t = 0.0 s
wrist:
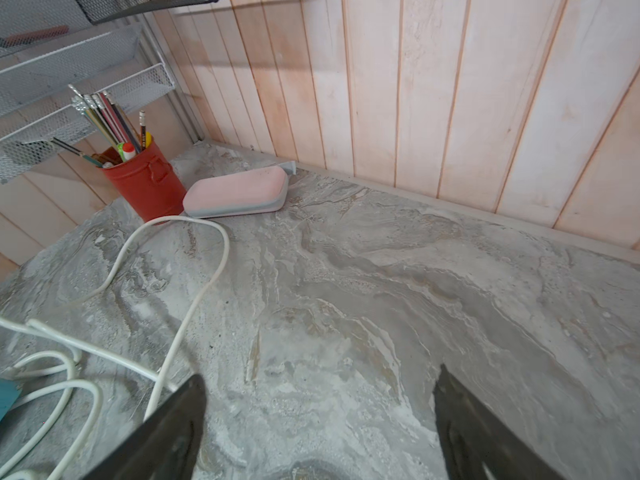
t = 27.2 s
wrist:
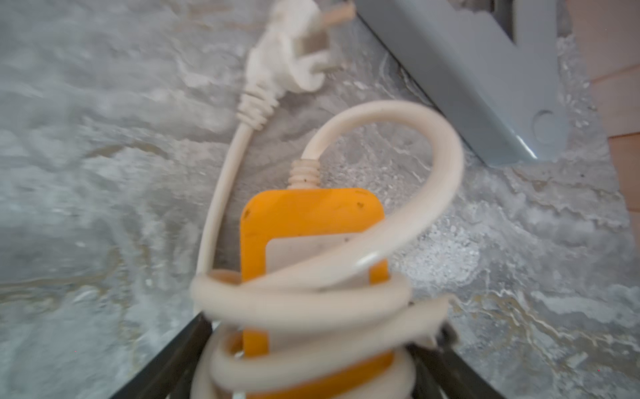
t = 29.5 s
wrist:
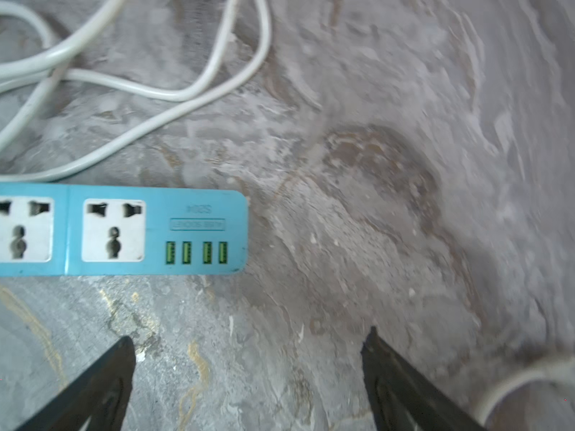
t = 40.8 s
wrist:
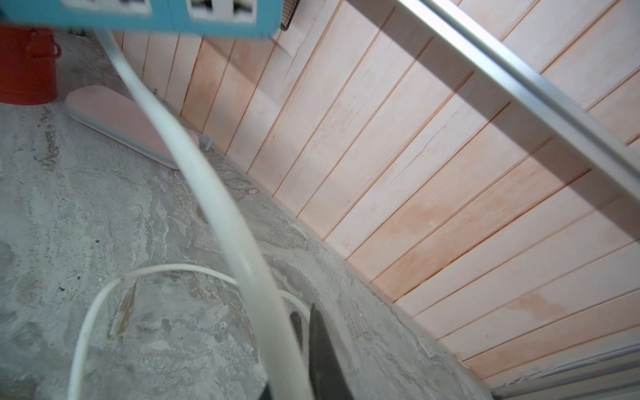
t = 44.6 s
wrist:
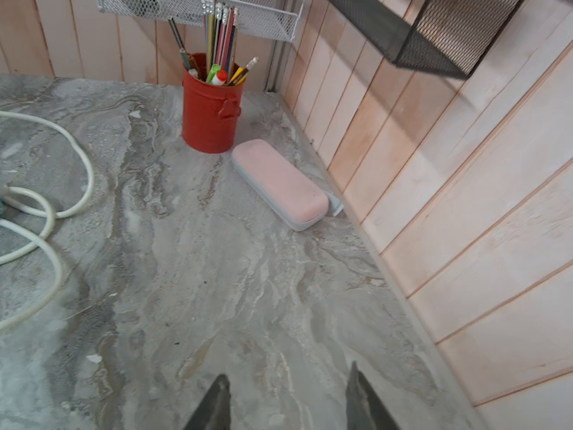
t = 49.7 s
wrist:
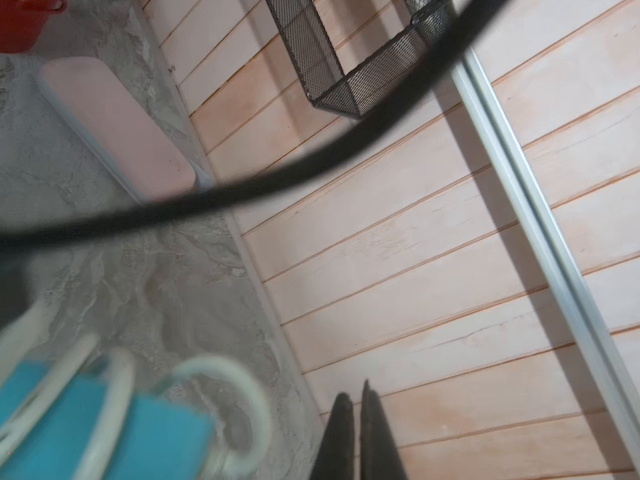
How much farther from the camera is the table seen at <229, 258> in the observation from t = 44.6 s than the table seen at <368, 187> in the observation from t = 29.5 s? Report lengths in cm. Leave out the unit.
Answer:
18.2
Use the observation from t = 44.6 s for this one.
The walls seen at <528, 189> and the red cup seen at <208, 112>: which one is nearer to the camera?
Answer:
walls
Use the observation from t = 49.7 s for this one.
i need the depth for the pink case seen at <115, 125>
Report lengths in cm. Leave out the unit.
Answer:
38.8
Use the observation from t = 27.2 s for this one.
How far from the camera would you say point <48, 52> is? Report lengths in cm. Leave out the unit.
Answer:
10.7
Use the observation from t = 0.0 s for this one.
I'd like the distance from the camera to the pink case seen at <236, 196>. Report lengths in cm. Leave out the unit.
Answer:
42.6
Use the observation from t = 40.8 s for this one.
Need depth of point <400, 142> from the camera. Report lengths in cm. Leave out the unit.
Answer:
38.2
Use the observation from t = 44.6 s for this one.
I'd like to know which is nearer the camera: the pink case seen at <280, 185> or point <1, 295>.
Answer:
point <1, 295>
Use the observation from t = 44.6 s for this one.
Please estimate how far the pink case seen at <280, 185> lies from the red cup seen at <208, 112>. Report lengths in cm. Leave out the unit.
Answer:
15.2
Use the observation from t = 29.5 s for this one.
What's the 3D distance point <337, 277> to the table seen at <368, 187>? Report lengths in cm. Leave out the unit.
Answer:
7.3
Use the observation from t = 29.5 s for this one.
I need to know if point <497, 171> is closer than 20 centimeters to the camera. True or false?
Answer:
False.
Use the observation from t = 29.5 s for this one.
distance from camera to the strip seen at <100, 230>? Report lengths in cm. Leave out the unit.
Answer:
12.5
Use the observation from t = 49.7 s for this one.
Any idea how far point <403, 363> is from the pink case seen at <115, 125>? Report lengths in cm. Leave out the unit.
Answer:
43.7
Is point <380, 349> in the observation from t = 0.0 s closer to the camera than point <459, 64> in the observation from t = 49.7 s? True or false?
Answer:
True.
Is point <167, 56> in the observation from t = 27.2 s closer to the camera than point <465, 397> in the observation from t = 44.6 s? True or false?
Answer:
True.
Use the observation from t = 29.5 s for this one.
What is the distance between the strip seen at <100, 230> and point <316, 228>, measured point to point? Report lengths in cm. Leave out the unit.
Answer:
14.8
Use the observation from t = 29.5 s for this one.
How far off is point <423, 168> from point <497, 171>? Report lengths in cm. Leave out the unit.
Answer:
7.7
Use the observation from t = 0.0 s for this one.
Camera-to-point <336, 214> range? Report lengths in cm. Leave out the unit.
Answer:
40.5
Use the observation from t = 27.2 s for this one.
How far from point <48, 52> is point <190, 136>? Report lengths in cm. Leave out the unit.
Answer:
7.4
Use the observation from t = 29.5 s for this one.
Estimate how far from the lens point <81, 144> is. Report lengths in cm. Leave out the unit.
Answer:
14.5
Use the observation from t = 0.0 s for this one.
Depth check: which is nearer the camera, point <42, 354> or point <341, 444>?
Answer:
point <341, 444>
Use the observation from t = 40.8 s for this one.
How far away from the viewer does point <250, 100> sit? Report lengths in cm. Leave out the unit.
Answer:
44.9
